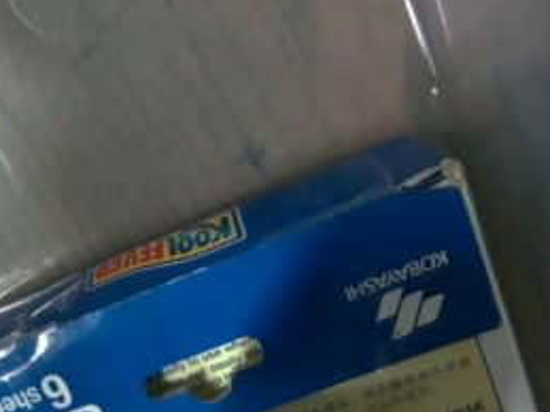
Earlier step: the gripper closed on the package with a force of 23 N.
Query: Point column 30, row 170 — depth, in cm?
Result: 13.7 cm.
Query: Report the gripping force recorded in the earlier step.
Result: The recorded gripping force was 23 N.
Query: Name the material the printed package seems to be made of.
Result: Thin cardboard
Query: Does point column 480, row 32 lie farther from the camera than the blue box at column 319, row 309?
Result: Yes.
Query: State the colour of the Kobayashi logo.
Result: The Kobayashi logo is white.
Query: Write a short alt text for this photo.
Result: Upside-down KoolFever box on a greyish surface
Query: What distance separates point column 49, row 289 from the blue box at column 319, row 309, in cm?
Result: 5.5 cm.
